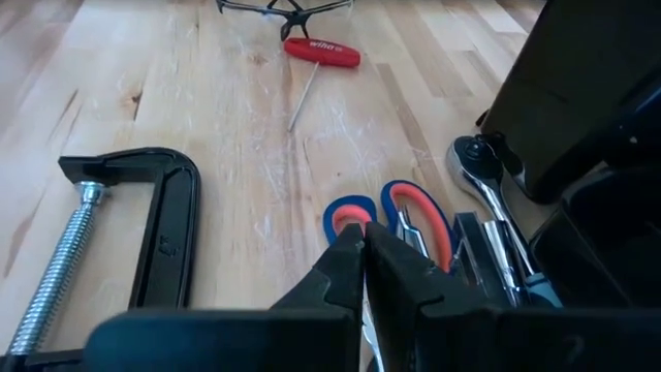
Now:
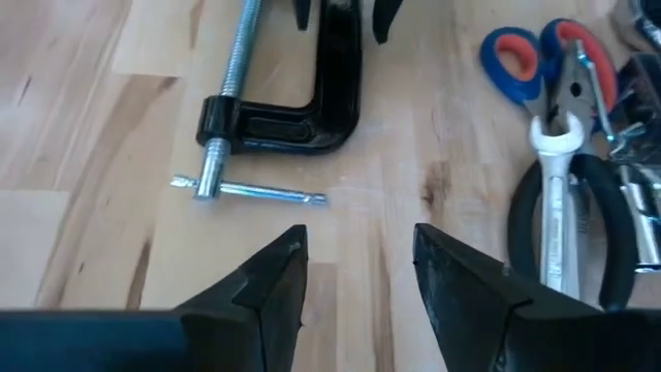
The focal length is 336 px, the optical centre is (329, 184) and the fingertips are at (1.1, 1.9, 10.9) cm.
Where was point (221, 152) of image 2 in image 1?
out of view
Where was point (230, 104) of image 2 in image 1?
[22, 361]
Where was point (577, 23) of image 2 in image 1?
[411, 183]
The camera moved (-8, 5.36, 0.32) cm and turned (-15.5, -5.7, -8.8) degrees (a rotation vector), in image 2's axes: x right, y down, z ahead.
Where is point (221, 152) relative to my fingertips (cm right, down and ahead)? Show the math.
Match in image 1: out of view, so can't triangulate
Depth ≈ 16.2 cm
Right of the camera = (x − centre x) × depth ÷ focal length = (221 − 329) × 16.2 ÷ 336 = -5.2 cm
Down from the camera = (y − centre y) × depth ÷ focal length = (152 − 184) × 16.2 ÷ 336 = -1.5 cm
From the fingertips = (right, down, depth) − fingertips = (-5.2, -1.5, 16.2) − (1.1, 1.9, 10.9) = (-6.3, -3.4, 5.3) cm
Between the fingers? no
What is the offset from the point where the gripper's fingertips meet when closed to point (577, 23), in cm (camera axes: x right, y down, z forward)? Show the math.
Match in image 1: (411, 183)
Lens distortion: small
With the camera's turn undone = (411, 183) rotated by (15.5, 5.7, 8.8) degrees = (457, 105)
Shift in x = 457 − 577 = -120 px
Pixels from centre = 457 − 329 = 128 px
Depth = (focal length × move right − pixels from centre × move ahead) ÷ shift = (336 × (-8) − 128 × 0.32) ÷ (-120) = (-2688 − 40.96) ÷ (-120) = -2728.96 ÷ (-120) = 22.7 cm
Right of the camera ≈ 17.0 cm
Down from the camera ≈ -11.1 cm
From the fingertips = (right, down, depth) − fingertips = (17.0, -11.1, 22.7) − (1.1, 1.9, 10.9) = (15.9, -13.0, 11.8) cm
Between the fingers? no
